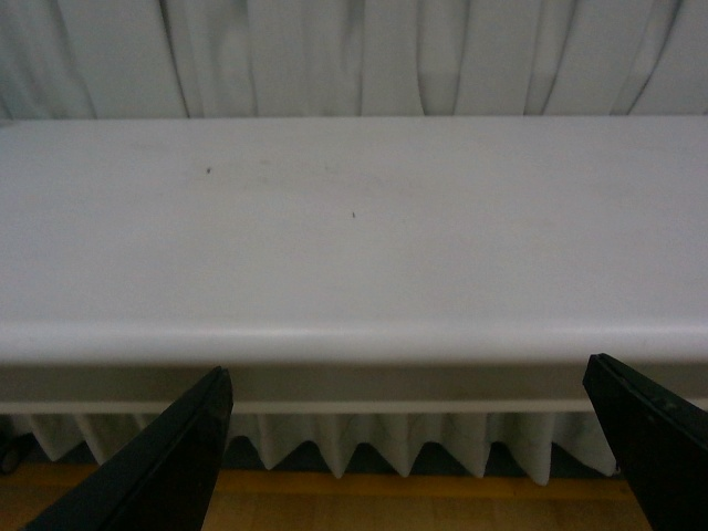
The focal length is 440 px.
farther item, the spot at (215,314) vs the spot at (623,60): spot at (623,60)
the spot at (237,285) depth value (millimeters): 303
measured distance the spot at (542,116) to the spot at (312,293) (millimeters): 515
